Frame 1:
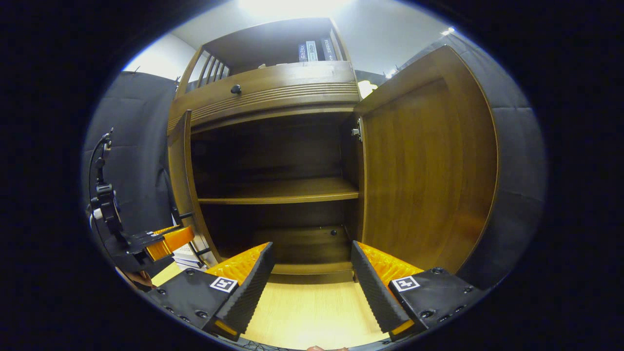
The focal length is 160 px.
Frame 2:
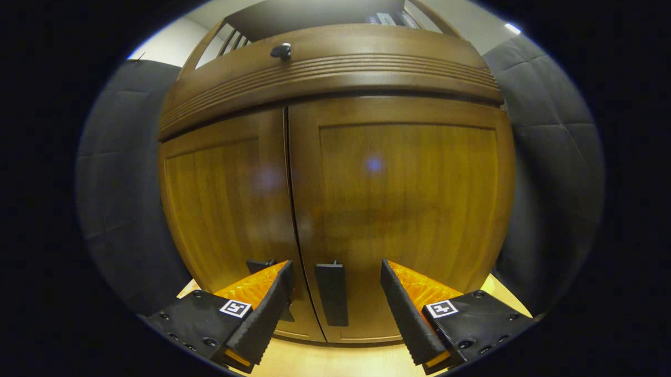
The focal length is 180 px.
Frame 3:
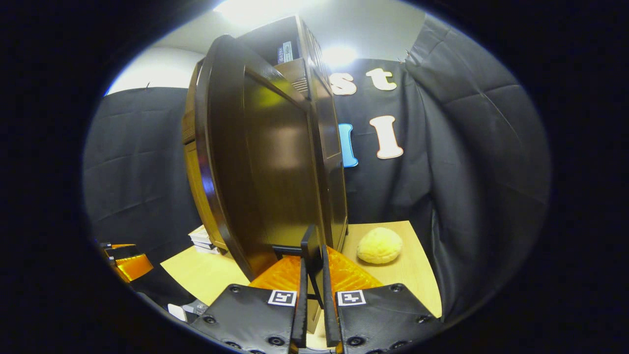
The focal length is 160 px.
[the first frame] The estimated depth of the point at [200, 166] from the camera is 521 mm.
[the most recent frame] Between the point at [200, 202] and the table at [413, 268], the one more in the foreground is the table at [413, 268].
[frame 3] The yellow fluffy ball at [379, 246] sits 480 mm from the camera.
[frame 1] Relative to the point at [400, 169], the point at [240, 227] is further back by 594 mm.
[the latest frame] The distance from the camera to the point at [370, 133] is 931 mm.
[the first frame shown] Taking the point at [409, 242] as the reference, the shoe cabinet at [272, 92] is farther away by 138 mm.
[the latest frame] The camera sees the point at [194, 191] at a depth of 522 mm.
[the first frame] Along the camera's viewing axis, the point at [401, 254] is 177 mm out.
